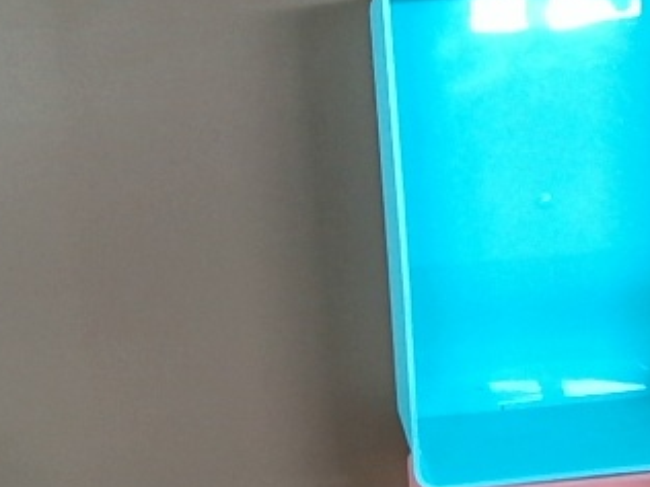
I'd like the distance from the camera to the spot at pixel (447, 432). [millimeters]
562 millimetres
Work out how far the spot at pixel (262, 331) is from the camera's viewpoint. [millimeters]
565 millimetres
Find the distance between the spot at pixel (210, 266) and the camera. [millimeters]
556 millimetres
